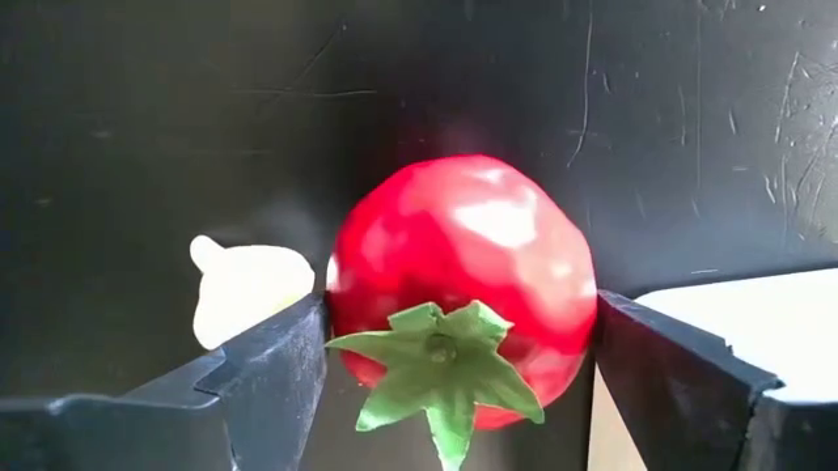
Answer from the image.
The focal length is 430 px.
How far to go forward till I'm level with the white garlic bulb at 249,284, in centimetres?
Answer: Looks like 1.6 cm.
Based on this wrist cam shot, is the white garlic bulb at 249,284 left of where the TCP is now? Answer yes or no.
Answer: Yes.
